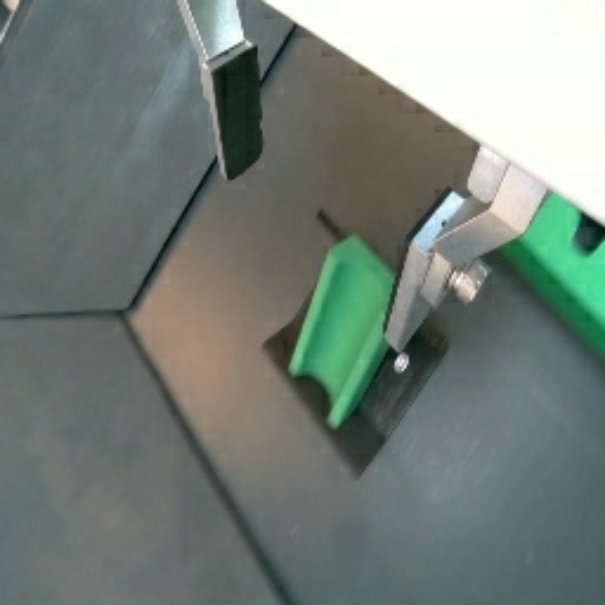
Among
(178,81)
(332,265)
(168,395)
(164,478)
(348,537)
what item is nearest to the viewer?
(332,265)

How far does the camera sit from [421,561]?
0.301 meters

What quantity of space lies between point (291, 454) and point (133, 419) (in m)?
0.173

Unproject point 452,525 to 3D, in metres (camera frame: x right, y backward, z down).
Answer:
(0.127, -0.295, 0.135)

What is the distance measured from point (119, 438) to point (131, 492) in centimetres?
4.7

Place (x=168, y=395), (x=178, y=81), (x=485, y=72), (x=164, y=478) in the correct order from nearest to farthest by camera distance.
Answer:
1. (x=485, y=72)
2. (x=164, y=478)
3. (x=178, y=81)
4. (x=168, y=395)

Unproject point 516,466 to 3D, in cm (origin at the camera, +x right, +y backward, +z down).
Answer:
(17.1, -28.3, 9.6)

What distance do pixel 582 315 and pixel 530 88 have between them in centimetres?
24.5

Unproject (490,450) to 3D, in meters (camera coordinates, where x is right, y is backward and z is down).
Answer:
(0.155, -0.291, 0.088)

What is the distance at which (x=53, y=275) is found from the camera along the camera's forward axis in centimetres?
42.1

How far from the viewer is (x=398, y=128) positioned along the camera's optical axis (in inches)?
13.72

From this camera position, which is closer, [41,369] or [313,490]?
[313,490]

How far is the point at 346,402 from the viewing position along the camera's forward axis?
11.32 inches

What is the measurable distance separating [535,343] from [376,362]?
0.128 metres

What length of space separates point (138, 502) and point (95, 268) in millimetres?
206

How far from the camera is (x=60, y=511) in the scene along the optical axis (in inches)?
13.17

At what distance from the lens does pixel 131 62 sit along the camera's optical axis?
379 millimetres

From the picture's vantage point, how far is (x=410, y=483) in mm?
311

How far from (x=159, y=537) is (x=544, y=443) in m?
0.332

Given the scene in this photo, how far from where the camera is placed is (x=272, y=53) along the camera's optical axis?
1.313 ft

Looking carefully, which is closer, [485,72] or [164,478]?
[485,72]

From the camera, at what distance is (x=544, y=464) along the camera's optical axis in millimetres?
277

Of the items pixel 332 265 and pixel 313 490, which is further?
pixel 313 490
